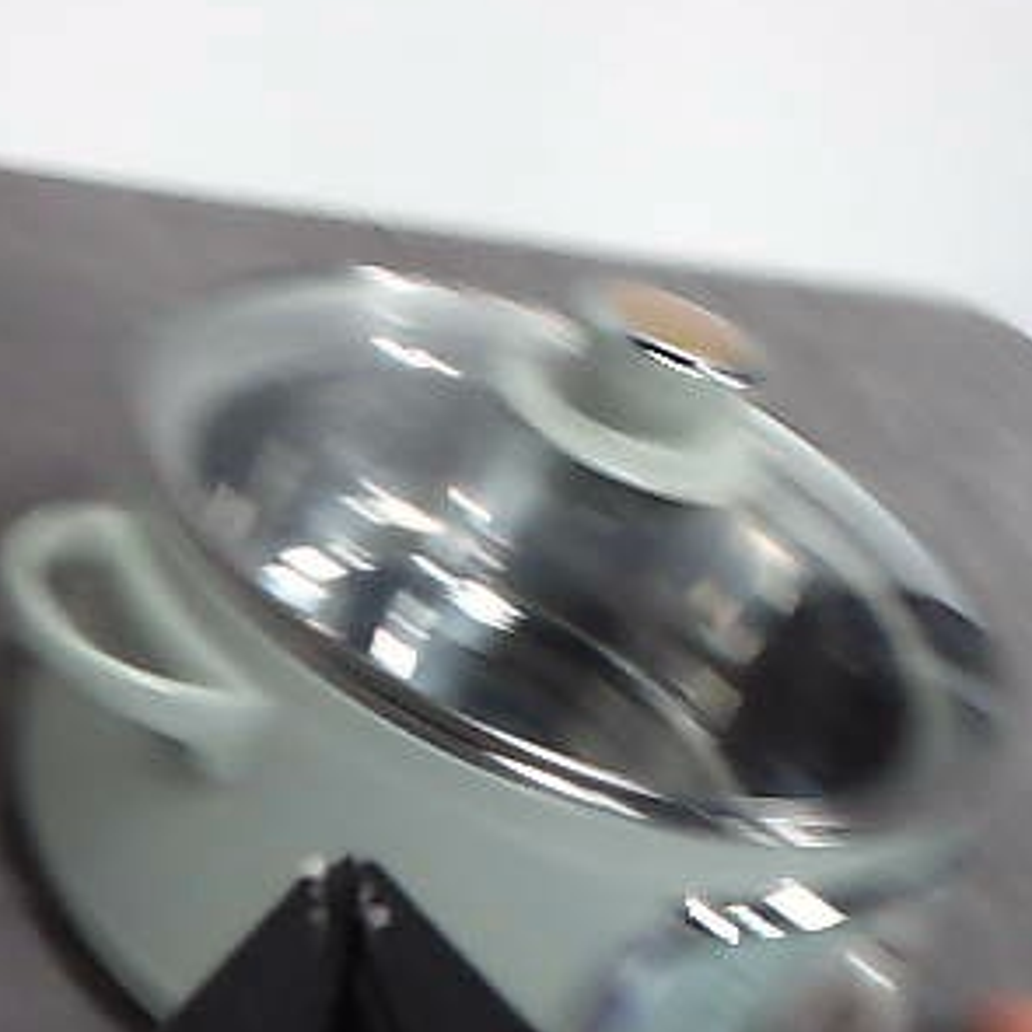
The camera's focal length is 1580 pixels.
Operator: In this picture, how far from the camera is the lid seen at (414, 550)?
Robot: about 50.6 cm
